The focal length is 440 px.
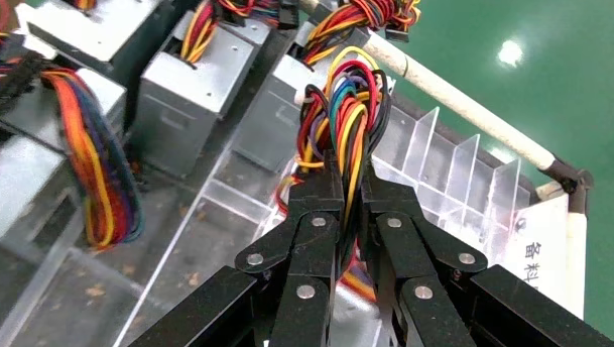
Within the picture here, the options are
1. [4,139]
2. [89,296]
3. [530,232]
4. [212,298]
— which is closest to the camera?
[212,298]

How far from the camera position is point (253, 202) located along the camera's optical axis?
465 mm

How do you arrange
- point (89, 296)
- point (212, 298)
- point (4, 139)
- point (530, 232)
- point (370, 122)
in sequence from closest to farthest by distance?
point (212, 298) → point (370, 122) → point (4, 139) → point (89, 296) → point (530, 232)

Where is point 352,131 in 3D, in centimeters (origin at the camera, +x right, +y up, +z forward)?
(1.5, 1.4, 14.7)

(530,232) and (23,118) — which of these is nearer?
(23,118)

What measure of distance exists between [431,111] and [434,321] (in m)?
0.52

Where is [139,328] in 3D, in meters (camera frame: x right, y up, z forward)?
(-0.144, -0.133, 0.385)

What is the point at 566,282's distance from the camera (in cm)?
48.7

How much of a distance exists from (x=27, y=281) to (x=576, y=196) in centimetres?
63.5

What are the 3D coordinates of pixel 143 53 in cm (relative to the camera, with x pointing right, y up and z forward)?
(-13.5, 9.9, 36.3)

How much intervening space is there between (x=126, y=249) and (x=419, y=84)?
1.250 ft

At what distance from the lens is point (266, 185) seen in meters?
0.47

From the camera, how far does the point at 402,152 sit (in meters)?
0.57

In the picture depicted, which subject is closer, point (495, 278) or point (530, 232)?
point (495, 278)

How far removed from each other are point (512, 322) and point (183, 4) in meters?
0.36

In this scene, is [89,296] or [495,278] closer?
[495,278]

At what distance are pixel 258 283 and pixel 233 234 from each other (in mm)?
357

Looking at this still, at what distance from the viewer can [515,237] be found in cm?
54.9

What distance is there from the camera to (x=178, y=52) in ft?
1.12

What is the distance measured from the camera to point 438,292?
0.09 meters

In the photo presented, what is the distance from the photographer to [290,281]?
0.09 metres

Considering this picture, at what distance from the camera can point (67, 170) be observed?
291 millimetres

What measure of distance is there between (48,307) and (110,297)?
0.05 meters
